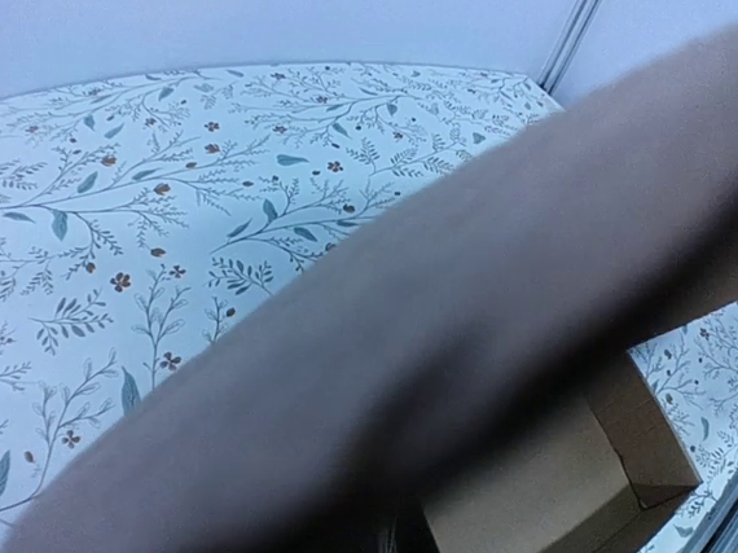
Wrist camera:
Operator: What's the range from the camera to the spot at 466,544?
Robot: about 25.7 centimetres
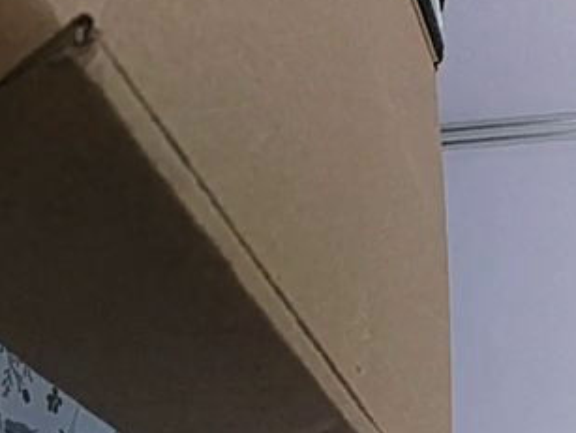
Operator: What's the range from the camera to the spot at 424,199?
Robot: about 22.6 centimetres
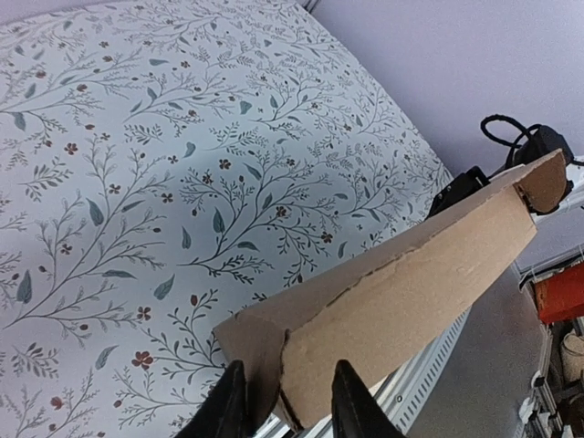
Operator: What's the range from the camera to the spot at 197,271?
Robot: about 31.8 centimetres
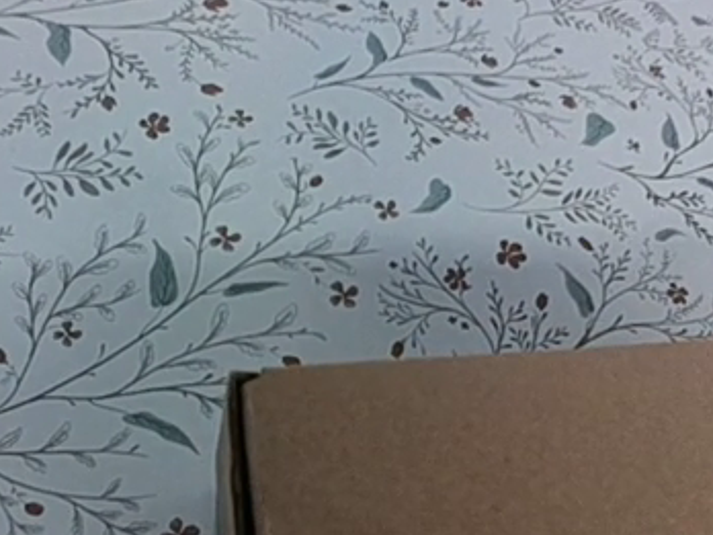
Operator: What's the range from the camera to the spot at 27,335?
Robot: about 28.8 centimetres
